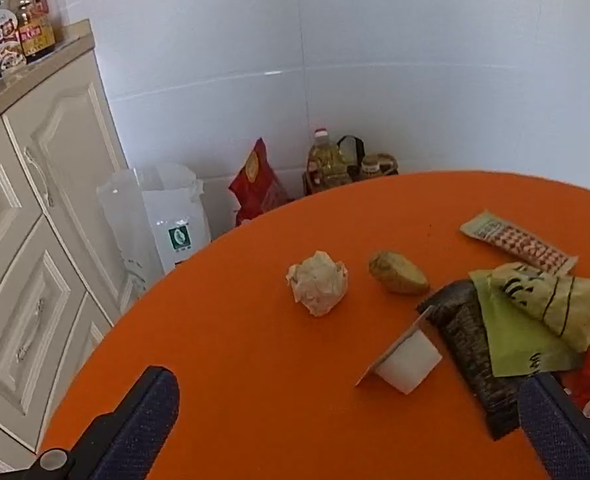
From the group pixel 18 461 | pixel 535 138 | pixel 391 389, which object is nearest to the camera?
pixel 391 389

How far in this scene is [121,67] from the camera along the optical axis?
1.03 m

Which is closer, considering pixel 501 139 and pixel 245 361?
pixel 245 361

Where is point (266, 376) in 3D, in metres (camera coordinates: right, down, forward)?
(-0.019, 0.085, 0.254)

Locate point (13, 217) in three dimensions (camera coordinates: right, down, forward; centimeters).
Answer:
(-56.8, -4.8, 69.5)

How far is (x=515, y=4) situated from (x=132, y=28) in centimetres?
106.3

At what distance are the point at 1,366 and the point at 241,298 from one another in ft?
2.05

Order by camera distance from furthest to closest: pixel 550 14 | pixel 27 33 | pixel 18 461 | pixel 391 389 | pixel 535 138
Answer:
pixel 535 138, pixel 550 14, pixel 27 33, pixel 18 461, pixel 391 389

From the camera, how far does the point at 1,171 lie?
65.9 centimetres

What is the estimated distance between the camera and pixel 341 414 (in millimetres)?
228

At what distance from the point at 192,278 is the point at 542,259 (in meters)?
0.28

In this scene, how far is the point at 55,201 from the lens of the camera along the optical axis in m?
0.85

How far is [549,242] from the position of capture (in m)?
0.31

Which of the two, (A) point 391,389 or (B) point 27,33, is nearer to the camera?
(A) point 391,389

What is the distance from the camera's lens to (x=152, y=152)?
3.996 feet

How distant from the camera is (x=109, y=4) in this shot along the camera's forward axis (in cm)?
90.6

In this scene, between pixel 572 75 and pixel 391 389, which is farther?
pixel 572 75

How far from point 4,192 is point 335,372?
75.1 centimetres

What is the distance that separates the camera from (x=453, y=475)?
0.621 feet

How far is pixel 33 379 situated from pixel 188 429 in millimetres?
694

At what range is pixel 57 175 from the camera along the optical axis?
33.68 inches

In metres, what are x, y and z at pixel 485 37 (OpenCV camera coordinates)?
(0.527, -0.590, 1.004)

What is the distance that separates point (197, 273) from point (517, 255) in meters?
0.26
